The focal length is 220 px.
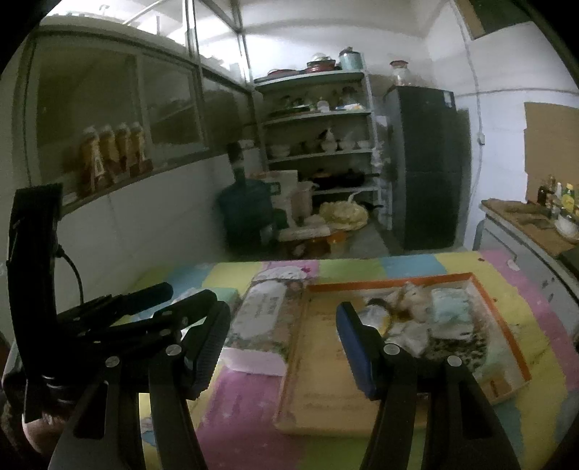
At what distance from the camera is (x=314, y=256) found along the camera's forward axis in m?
1.077

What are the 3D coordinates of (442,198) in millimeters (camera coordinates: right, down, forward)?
(1400, -429, 1591)

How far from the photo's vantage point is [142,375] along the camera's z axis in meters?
0.060

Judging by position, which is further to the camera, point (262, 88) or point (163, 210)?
point (262, 88)

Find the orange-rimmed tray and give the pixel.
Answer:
[507,336]

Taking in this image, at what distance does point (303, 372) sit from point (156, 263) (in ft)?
1.946

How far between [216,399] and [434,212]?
208.6 cm

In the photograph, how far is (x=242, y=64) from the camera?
67.80 inches

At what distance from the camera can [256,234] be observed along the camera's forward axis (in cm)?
108.0

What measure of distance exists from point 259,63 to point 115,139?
2071 millimetres

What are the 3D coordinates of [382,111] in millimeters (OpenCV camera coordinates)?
(959, -1339, 1752)

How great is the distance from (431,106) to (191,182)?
5.884 feet

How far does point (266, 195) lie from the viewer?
1049 millimetres

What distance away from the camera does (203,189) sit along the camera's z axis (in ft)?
3.107

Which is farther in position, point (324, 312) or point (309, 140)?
point (309, 140)

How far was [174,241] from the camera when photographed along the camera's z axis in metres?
0.736

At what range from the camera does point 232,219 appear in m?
1.073

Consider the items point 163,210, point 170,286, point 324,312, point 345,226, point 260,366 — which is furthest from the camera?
point 345,226
